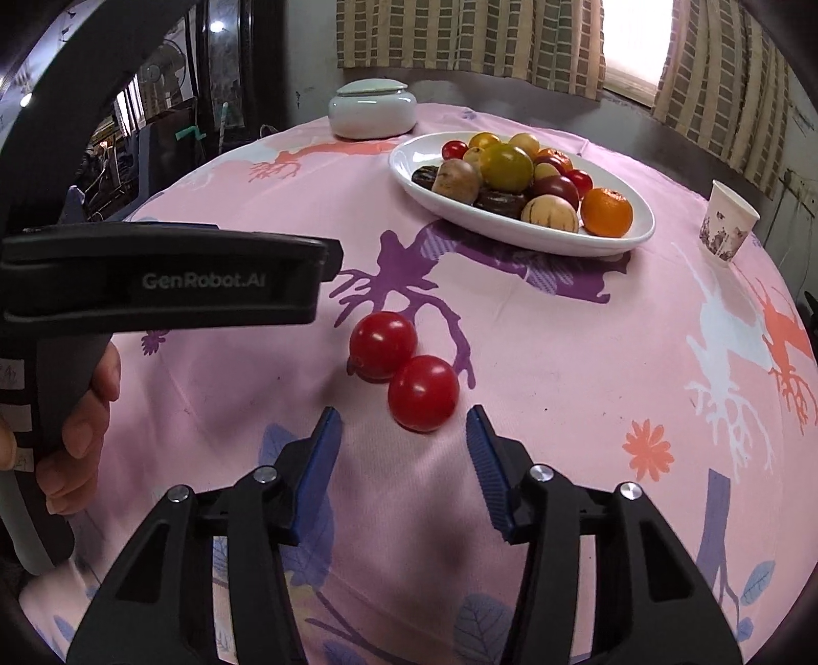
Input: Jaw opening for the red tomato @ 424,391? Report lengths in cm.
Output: Around 2.7 centimeters, I'd say.
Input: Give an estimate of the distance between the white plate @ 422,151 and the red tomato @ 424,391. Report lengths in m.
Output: roughly 0.281 meters
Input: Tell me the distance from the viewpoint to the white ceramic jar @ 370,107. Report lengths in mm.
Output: I'd say 354 millimeters.
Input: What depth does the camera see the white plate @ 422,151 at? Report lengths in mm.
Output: 296 millimeters from the camera.
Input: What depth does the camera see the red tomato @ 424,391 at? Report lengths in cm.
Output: Maybe 11.7 centimeters.
